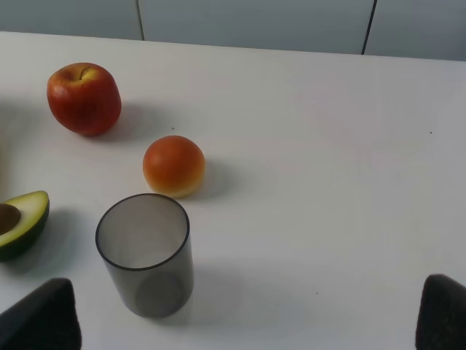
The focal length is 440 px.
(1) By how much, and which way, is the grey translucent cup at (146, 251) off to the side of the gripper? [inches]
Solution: Should be 2.9 in left.
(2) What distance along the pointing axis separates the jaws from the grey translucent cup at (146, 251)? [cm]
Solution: Roughly 24.2 cm.
